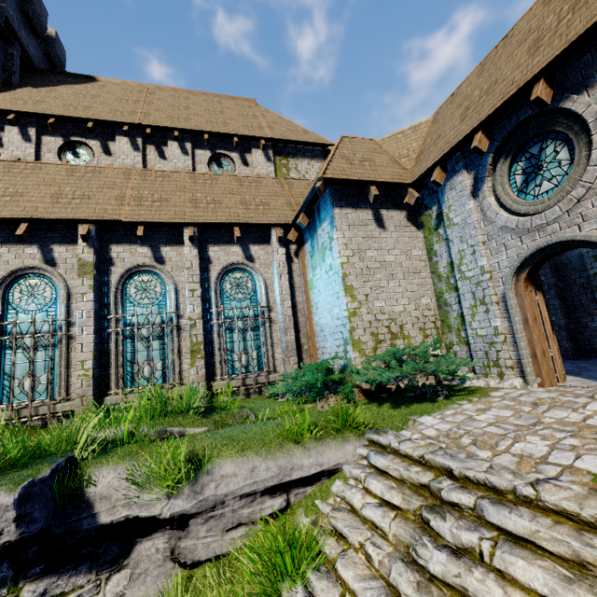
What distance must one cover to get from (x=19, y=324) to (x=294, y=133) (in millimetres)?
14429

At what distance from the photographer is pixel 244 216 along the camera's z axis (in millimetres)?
10797

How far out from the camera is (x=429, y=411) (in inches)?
245

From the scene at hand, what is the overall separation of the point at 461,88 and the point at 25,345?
15.2m

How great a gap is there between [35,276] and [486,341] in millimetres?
12652

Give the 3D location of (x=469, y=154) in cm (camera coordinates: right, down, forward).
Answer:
(434, -365, 756)

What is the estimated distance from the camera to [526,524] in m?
2.94

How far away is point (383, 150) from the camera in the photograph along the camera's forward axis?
431 inches

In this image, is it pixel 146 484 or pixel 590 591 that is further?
pixel 146 484

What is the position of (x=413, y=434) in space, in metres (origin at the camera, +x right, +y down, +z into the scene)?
(2.09, 2.46, 5.41)

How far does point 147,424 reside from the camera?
18.2ft

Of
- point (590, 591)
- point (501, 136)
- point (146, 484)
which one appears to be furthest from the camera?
point (501, 136)

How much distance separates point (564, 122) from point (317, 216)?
6.11 metres

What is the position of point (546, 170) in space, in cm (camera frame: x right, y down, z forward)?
(510, -264, 615)

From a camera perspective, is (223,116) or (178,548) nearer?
(178,548)

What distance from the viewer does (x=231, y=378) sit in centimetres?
985

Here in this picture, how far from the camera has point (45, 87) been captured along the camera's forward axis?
46.8 ft

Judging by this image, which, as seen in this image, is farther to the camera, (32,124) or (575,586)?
(32,124)

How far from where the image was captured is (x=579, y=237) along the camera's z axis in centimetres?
536

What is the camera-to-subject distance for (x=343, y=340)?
848 cm

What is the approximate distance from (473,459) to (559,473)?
2.98 feet

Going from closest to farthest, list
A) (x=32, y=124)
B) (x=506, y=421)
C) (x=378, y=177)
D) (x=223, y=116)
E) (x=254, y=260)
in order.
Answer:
(x=506, y=421) → (x=378, y=177) → (x=254, y=260) → (x=32, y=124) → (x=223, y=116)

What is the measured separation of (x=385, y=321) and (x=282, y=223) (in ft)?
16.9
